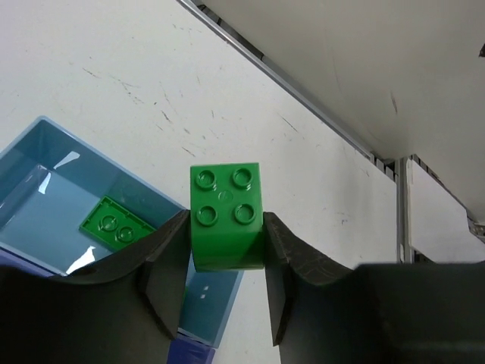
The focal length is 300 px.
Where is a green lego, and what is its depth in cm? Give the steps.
Position in the image: (226, 206)
Edges: (224, 165), (228, 269)
Apparent size = sqrt((228 - 224)^2 + (269 - 165)^2) = 104 px
Actual size: about 4.7 cm
Depth = focal length * actual size / apparent size = 300 * 4.7 / 104 = 13.6 cm
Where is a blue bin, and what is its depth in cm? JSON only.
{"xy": [54, 177], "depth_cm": 23.2}
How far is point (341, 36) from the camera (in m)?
0.455
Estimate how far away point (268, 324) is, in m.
0.302
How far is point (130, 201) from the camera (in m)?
0.232
